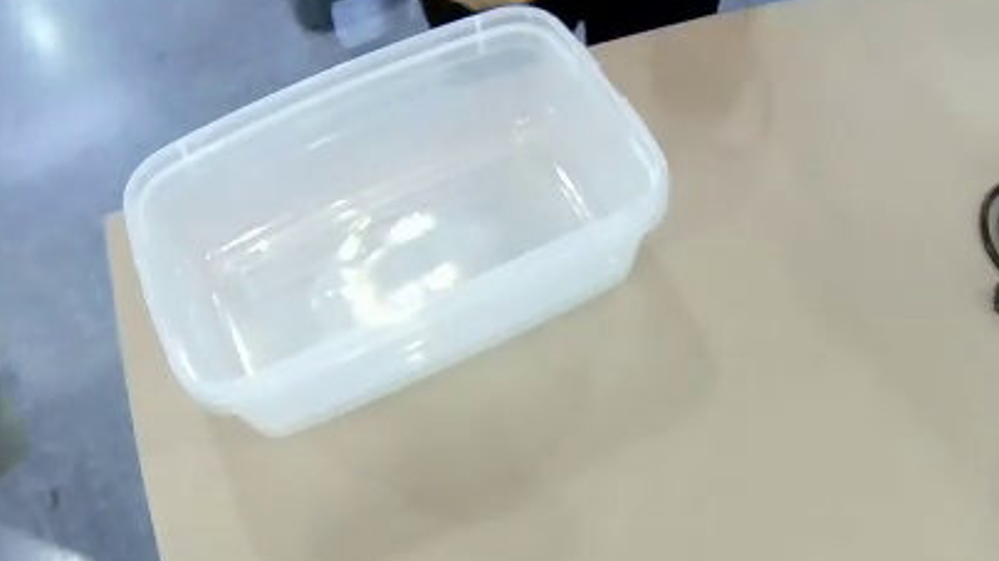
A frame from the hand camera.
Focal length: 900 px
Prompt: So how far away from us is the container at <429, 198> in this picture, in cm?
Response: about 67.0 centimetres

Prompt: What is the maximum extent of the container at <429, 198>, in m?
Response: about 0.332 metres

